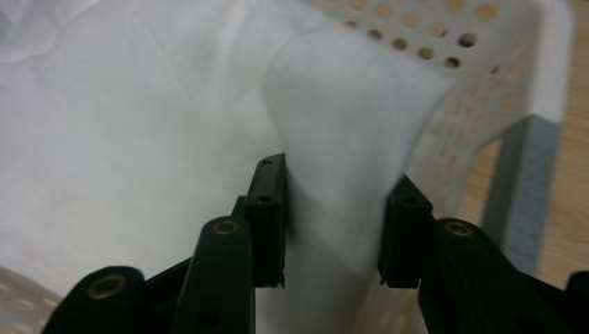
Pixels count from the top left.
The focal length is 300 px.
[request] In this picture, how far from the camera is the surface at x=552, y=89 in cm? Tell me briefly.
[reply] Along the camera's viewing axis, the surface at x=552, y=89 is 10.5cm out.
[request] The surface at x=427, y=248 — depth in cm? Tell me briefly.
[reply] From the viewpoint of this photo, the surface at x=427, y=248 is 7.3cm away.
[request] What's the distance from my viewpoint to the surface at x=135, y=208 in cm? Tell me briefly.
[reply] The surface at x=135, y=208 appears at a camera distance of 17.3cm.
